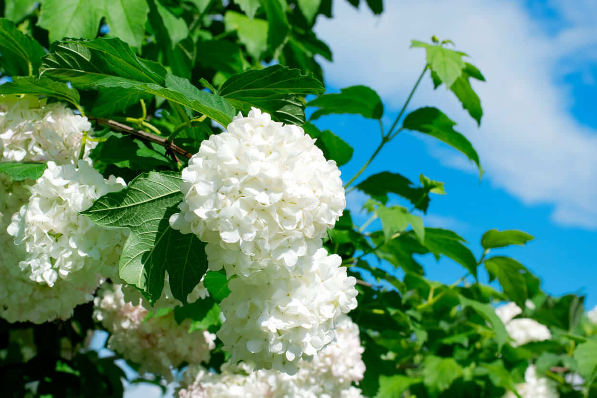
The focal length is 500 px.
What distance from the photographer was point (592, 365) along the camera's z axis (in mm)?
2234

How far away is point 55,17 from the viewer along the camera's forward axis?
167 cm

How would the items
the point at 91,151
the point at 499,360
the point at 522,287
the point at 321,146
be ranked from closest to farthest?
the point at 91,151
the point at 321,146
the point at 522,287
the point at 499,360

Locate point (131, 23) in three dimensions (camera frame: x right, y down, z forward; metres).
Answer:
(-0.59, -0.62, 1.78)

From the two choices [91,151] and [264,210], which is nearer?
[264,210]

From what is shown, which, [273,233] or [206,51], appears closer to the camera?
[273,233]

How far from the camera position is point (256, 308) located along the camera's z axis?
3.67 ft

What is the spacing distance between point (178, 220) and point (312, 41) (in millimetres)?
2288

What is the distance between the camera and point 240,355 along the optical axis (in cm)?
118

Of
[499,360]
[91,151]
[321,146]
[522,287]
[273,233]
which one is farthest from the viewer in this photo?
[499,360]

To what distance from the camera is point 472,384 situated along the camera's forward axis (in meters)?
2.75

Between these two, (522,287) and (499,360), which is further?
(499,360)

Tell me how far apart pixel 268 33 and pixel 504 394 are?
250cm

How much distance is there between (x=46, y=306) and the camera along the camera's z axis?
5.02ft

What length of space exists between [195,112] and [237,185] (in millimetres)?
482

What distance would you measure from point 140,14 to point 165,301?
1.03 meters

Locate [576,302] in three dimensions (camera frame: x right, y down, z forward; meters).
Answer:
(2.11, 0.78, 3.81)

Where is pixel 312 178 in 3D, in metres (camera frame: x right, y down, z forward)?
(0.03, -0.04, 1.06)

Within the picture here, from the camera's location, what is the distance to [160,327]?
7.57ft

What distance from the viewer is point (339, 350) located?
2.08 meters

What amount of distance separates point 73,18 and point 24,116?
439 millimetres

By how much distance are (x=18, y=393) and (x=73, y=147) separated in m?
1.88

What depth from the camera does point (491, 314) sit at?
2186 millimetres
